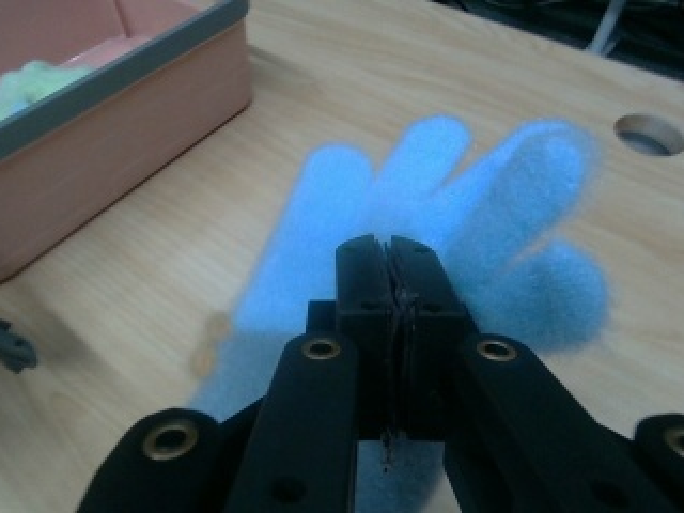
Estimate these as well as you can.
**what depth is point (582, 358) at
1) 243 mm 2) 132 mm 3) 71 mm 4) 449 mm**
1

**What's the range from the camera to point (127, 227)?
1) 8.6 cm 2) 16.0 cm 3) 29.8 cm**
3

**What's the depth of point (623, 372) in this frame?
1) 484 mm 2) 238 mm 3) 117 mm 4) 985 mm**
2

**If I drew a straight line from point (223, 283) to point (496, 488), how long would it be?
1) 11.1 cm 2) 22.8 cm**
2

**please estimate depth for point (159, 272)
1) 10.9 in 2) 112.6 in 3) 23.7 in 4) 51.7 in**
1

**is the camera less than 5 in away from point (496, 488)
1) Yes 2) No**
1

